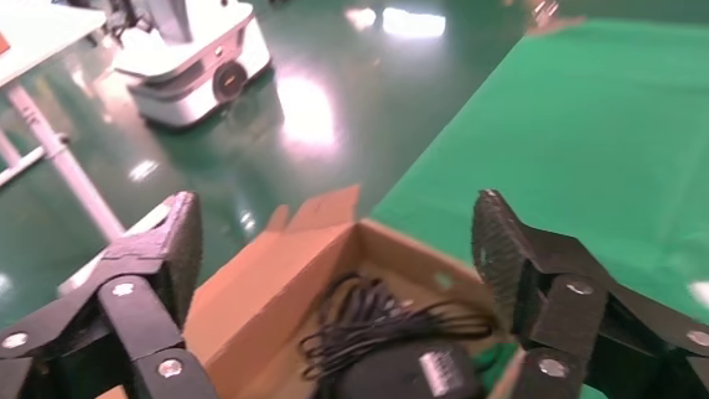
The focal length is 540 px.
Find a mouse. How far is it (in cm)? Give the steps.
Position in the image: (405, 384)
Edge pixels: (337, 393), (480, 379)
Apparent size = √((480 − 337)² + (393 − 379)²) = 144 px
Actual size ≈ 10.5 cm
Depth = focal length × actual size / apparent size = 540 × 10.5 / 144 = 39.4 cm
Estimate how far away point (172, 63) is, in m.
2.18
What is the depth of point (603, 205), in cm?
48.3
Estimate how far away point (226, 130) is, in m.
2.28
